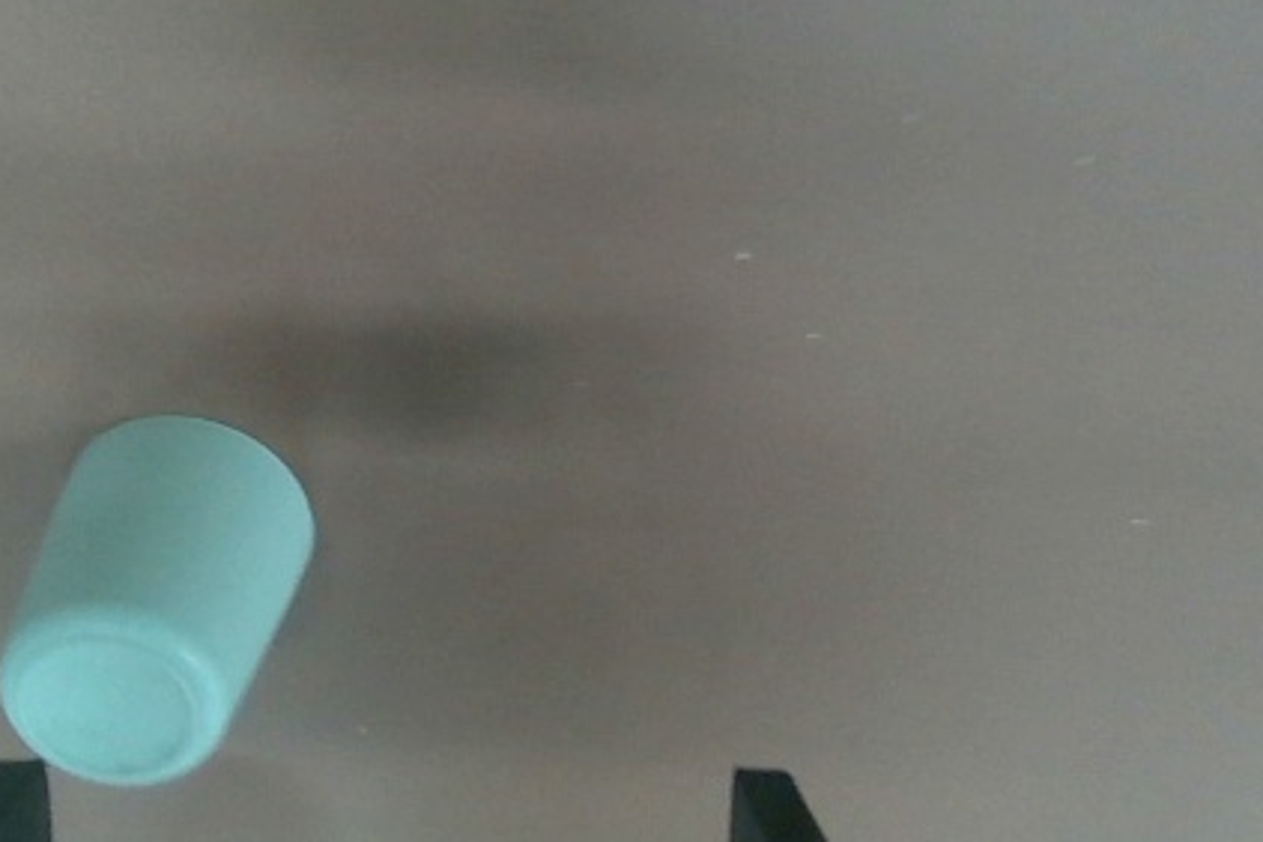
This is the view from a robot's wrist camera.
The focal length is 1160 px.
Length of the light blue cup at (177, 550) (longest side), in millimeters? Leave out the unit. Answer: 101
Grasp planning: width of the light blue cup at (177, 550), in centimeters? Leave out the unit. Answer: 6.4
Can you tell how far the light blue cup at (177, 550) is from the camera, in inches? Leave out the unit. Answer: 11.7
